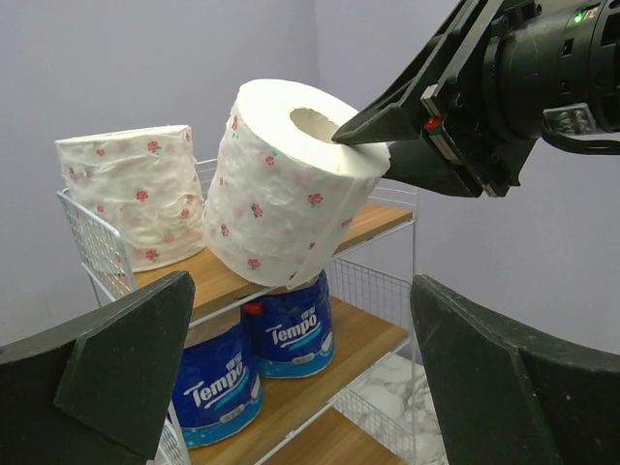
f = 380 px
Prompt: If x-coordinates increased from the right edge toward the left edge, would the bare paper towel roll at column 289, row 189 have a higher x-coordinate than the white roll at column 134, row 178?
Response: No.

Prompt: Which direction should the white roll at column 134, row 178 be nudged, right or left, to bring it sideways toward the bare paper towel roll at column 289, row 189 in the picture?
Response: Right.

